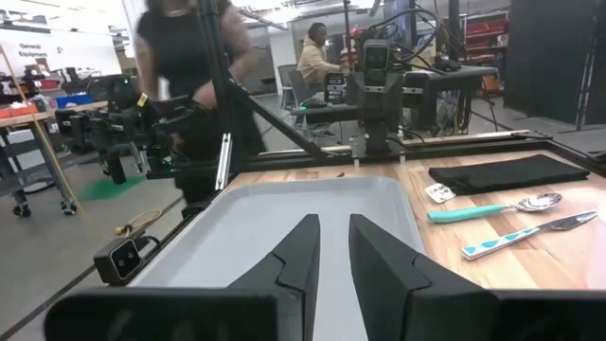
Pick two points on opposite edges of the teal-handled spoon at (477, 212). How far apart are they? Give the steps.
Actual size ≈ 19.4 cm
Edge pixels: (429, 220), (561, 199)
Size in pixels = √((561 − 429)² + (220 − 199)²) = 134 px
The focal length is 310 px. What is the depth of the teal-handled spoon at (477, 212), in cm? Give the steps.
Depth = focal length × actual size / size in pixels = 310 × 19.4 / 134 = 44.9 cm
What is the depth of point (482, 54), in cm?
434.2
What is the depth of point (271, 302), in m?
0.035
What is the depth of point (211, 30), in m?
0.713
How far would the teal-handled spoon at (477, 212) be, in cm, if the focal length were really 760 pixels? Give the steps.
Depth = focal length × actual size / size in pixels = 760 × 19.4 / 134 = 110.0 cm
